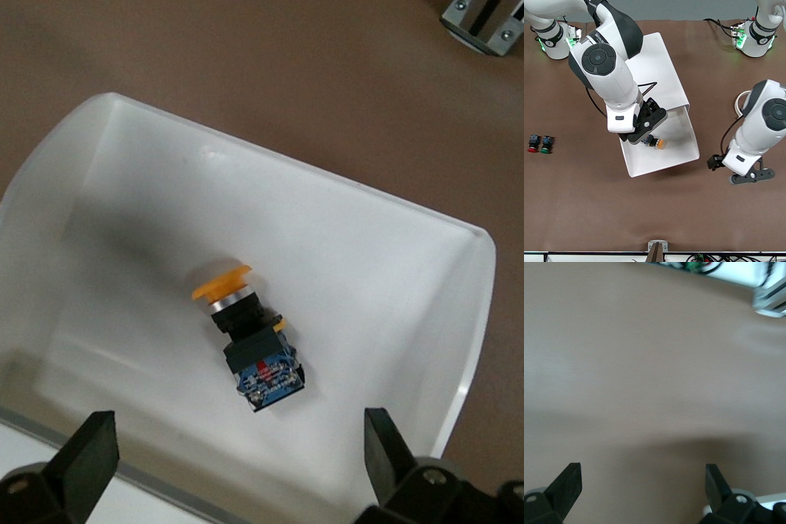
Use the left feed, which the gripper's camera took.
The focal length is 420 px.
Depth to the drawer at (x=462, y=328), please.
[A] 69.6cm
[B] 22.1cm
[C] 123.5cm
[D] 39.3cm
B
What's the depth of pixel (x=91, y=267) in this frame?
[A] 95.4cm
[B] 27.1cm
[C] 50.9cm
B
is pixel (x=510, y=319) further away than 110cm from cam
[A] No
[B] Yes
A
How far from the camera would you say the button at (x=243, y=332) is?
[A] 14.2cm
[B] 23.8cm
B
Which has the larger depth value, pixel (x=296, y=238) or pixel (x=492, y=446)?
[A] pixel (x=296, y=238)
[B] pixel (x=492, y=446)
B
distance from the button at (x=243, y=332) to the drawer at (x=462, y=328)?
[A] 25.5cm
[B] 55.3cm
[C] 11.8cm
C
